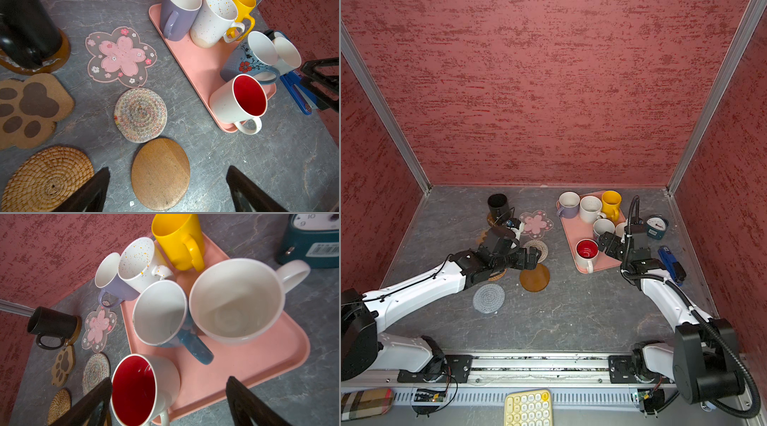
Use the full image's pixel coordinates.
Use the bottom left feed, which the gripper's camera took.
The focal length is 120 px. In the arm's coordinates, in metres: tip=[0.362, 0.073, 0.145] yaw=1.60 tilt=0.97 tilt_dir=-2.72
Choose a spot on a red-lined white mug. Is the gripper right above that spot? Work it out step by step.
Red-lined white mug: at (135, 390)
Going straight down, the gripper lands at: (204, 376)
Gap right in the picture ≈ -0.113 m
Gap up in the picture ≈ -0.020 m
Picture right, in the arm's axes = (cos(yaw), sin(yaw)) = (cos(1.60), sin(1.60)) = (-0.029, 1.000)
Picture up, in the arm's axes = (-sin(yaw), cos(yaw)) = (-1.000, -0.029)
Move = gap right × picture right + gap up × picture up = -0.113 × (-0.029, 1.000) + (-0.020) × (-1.000, -0.029) = (0.023, -0.112) m
Goal = tip + move = (0.362, 0.073) + (0.023, -0.112) = (0.385, -0.039) m
Length of the move = √(0.023² + (-0.112)²) = 0.114 m
Lined up (within 0.02 m)? 0.114 ≥ 0.02, so no
